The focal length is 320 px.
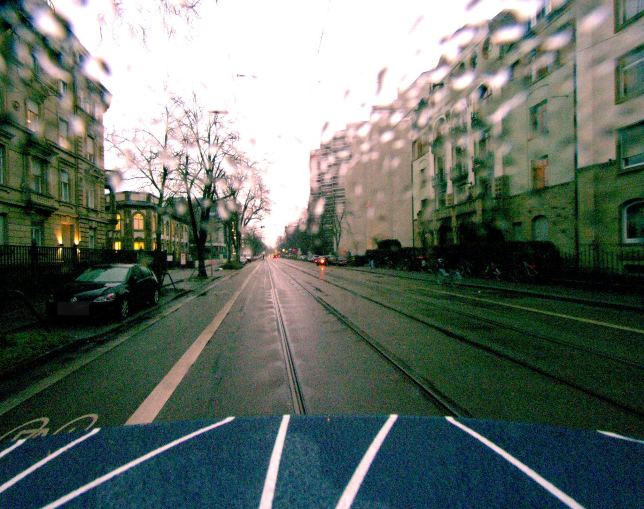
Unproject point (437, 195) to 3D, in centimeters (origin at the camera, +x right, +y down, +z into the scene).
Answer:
(1123, -583, 3300)

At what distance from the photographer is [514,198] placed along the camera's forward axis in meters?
23.8

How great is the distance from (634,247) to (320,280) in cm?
1511

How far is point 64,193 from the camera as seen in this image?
21.7 metres

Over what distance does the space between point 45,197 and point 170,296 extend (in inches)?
553

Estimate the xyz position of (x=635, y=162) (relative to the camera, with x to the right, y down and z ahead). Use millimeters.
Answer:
(16941, -5009, 19491)

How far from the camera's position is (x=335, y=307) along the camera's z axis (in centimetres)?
987

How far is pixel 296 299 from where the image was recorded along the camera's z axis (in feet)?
37.9

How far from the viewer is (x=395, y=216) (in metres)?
45.3

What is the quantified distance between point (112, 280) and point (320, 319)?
23.3 feet

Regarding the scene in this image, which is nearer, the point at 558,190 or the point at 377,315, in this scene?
the point at 377,315

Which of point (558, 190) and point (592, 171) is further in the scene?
point (558, 190)

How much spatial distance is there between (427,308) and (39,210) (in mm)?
23279

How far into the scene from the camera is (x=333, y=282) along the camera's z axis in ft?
59.9

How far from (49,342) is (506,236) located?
85.6 feet

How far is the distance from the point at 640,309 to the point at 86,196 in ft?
103

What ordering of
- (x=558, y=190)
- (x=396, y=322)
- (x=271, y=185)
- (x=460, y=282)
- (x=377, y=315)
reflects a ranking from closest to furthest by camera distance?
(x=396, y=322) → (x=377, y=315) → (x=460, y=282) → (x=558, y=190) → (x=271, y=185)

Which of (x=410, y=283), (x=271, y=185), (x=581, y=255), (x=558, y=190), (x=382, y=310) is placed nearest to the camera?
(x=382, y=310)

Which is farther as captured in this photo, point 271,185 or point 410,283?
point 271,185

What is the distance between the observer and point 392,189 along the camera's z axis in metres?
52.4

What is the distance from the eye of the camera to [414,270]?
26481mm

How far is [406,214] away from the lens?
44898 mm

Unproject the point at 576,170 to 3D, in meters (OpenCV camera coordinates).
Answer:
(13.98, -4.64, 19.42)
